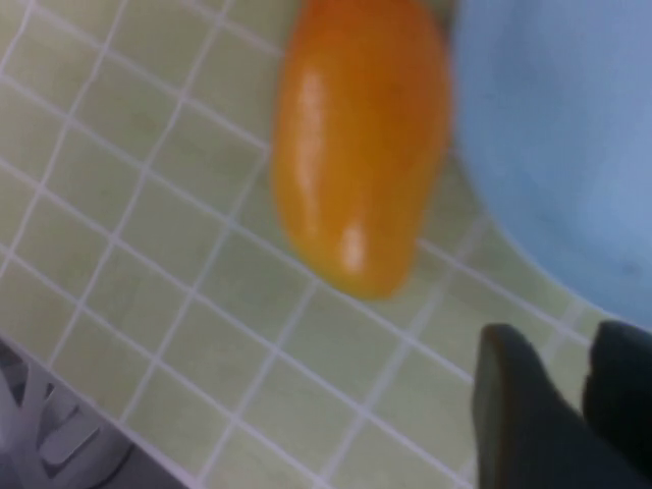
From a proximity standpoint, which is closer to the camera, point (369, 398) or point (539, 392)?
point (539, 392)

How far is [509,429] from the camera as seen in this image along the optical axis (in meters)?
0.080

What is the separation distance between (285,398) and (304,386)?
1.0 cm

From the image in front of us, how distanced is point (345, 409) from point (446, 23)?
0.164 meters

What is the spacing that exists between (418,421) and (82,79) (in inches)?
8.69

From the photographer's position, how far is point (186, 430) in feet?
0.946

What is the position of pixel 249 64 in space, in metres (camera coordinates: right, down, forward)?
(-0.033, -0.086, 0.275)

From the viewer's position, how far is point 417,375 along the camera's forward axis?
0.259 meters

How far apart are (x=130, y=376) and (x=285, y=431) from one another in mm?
79

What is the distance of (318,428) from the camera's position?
27.2cm

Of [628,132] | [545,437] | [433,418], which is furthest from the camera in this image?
[433,418]

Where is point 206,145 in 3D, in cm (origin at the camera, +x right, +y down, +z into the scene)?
(-5.4, -5.1, 28.1)

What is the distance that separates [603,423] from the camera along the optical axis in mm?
111

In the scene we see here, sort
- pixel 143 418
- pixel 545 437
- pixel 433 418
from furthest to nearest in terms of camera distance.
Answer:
pixel 143 418 → pixel 433 418 → pixel 545 437

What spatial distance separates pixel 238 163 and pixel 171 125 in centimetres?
3.8

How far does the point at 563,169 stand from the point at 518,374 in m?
0.164

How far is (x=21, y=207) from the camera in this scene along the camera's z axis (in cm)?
30.9

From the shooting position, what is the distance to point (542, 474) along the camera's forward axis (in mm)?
67

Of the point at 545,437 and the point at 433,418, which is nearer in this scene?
the point at 545,437

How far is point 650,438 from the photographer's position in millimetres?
99

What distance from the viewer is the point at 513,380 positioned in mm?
93

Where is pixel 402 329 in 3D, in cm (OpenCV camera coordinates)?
(3.3, 3.0, 26.0)

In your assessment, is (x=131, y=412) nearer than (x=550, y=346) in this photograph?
No
